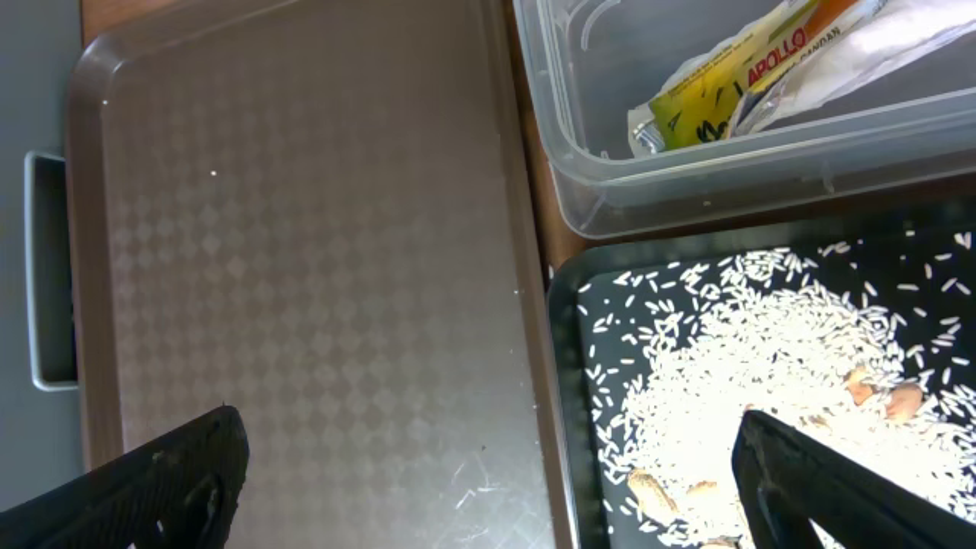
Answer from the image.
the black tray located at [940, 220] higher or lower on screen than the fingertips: higher
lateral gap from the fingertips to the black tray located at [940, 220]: 19 centimeters right
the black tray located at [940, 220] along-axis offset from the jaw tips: 13 centimeters
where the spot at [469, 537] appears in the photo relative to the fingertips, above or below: below
